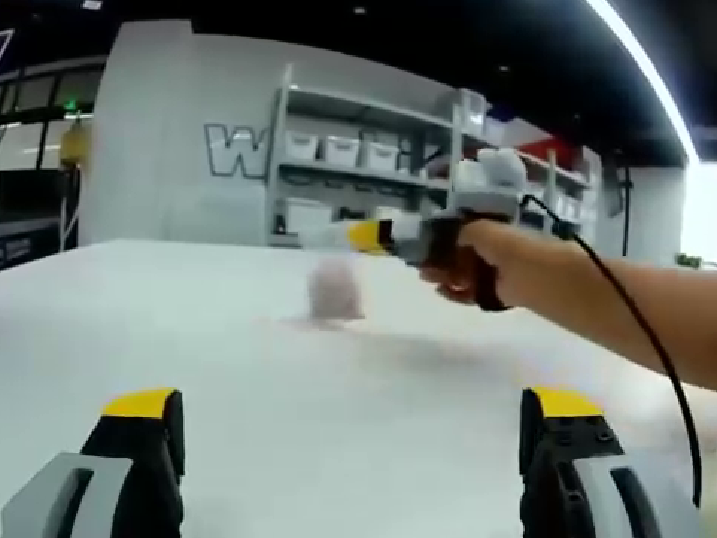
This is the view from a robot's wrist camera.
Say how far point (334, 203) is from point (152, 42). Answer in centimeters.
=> About 245 centimeters.
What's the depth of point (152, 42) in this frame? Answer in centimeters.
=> 187 centimeters.
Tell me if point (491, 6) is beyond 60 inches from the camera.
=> yes
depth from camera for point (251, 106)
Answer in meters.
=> About 2.49 meters.
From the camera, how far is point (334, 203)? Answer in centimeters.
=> Maybe 296 centimeters.
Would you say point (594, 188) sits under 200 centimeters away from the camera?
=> no
